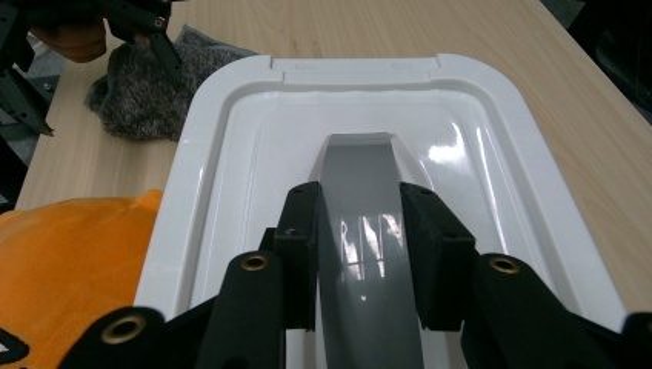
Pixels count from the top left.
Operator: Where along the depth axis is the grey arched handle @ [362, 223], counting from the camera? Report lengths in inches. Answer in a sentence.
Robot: The range from the camera to the grey arched handle @ [362, 223] is 3.5 in.
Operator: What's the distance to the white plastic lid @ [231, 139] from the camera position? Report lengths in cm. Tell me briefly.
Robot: The depth of the white plastic lid @ [231, 139] is 16.8 cm.
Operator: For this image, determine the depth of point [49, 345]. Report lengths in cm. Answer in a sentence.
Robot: In this image, the depth of point [49, 345] is roughly 14.2 cm.
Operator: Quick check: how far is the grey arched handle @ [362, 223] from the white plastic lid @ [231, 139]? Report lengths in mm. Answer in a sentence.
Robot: The segment joining the grey arched handle @ [362, 223] and the white plastic lid @ [231, 139] has a length of 102 mm.
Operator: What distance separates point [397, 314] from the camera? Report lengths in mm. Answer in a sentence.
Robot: From the viewpoint of this photo, point [397, 314] is 78 mm away.
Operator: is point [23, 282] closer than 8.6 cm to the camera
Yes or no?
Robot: no
